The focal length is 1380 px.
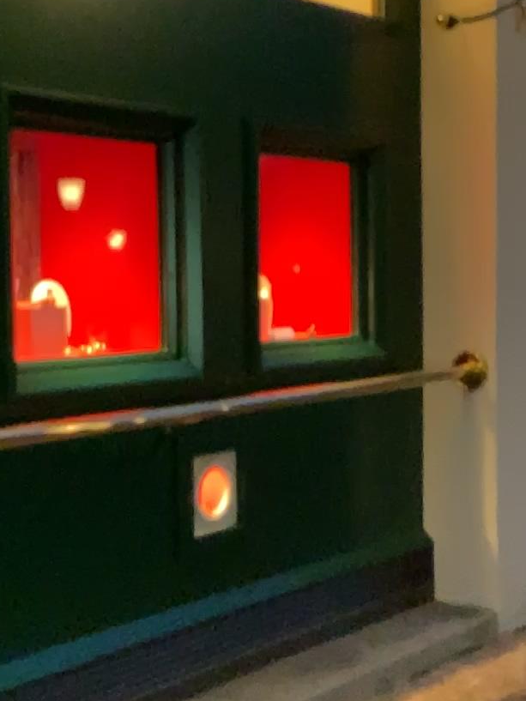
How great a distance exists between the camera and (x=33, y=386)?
362 cm

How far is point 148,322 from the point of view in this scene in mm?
4123

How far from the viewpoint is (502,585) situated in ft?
15.9

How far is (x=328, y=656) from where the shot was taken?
4.49 metres

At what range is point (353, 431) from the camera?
4841 mm

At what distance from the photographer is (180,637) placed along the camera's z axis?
4085 millimetres

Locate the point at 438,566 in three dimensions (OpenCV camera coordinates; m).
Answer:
(0.63, 0.78, 4.95)

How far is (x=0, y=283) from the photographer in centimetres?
347

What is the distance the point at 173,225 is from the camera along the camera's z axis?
416 cm

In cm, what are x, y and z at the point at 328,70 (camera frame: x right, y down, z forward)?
(22, -95, 470)

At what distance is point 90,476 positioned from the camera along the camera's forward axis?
3.80m

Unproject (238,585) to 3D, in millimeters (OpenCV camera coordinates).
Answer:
(-77, 748, 4370)
